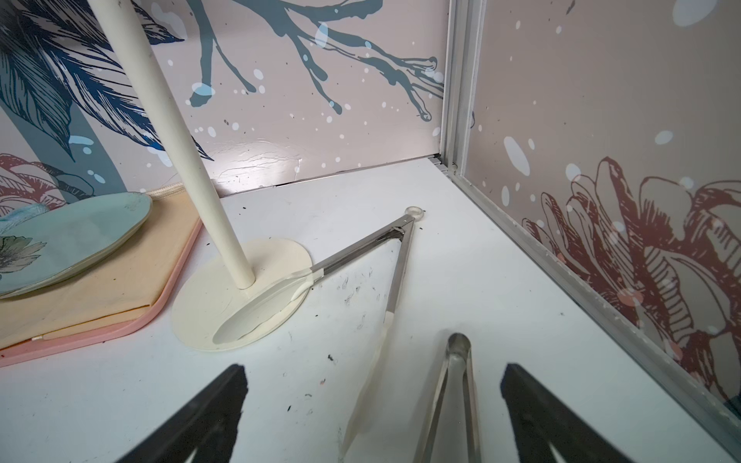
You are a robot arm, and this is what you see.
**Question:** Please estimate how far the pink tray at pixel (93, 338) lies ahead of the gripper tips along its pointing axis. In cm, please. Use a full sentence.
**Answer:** The axial distance from the jaws to the pink tray is 10.3 cm.

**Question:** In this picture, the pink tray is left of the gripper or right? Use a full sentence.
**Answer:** The side of the gripper that the pink tray is on is the left.

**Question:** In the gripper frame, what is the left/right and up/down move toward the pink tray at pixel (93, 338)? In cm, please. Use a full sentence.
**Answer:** To center the pink tray at pixel (93, 338) on the tool axis, the gripper moves 25.2 cm to the left and 9.9 cm down.

